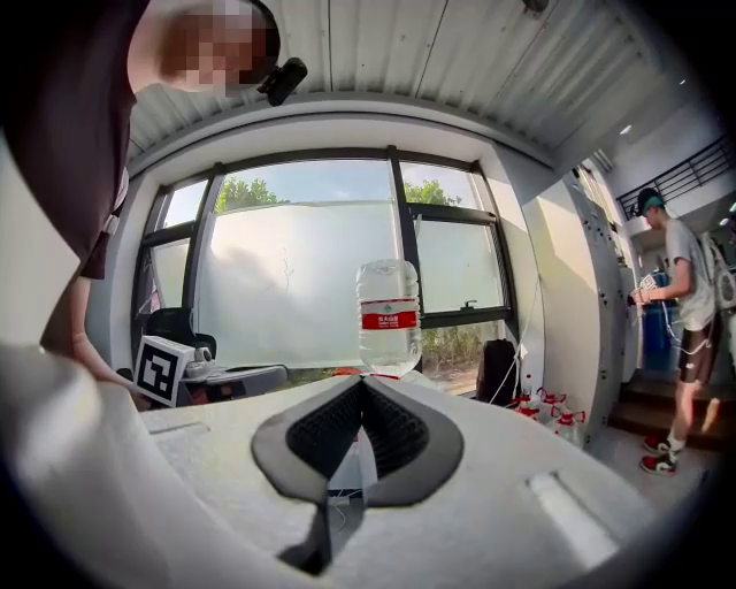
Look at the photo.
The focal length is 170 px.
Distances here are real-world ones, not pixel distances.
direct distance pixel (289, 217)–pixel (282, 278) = 48.3 centimeters
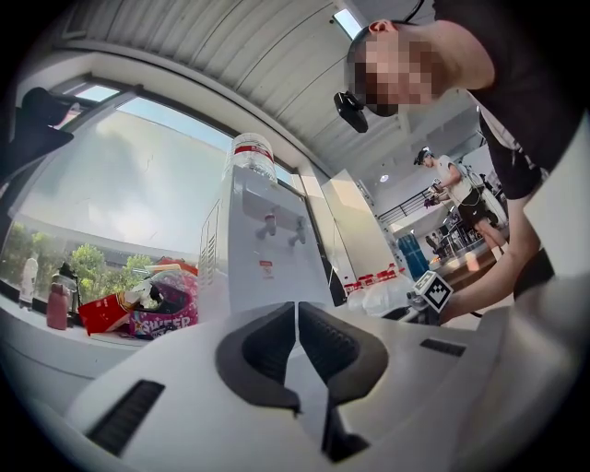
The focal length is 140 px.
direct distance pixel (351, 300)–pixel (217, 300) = 85.8 centimeters
